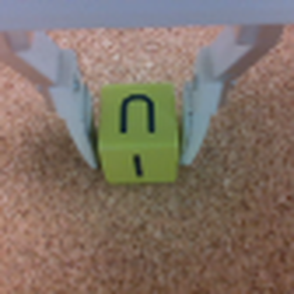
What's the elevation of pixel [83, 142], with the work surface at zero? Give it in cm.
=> Its height is 2.2 cm.
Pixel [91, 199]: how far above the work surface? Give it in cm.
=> Its height is 0.0 cm.
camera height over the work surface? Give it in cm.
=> It's 16.4 cm up.
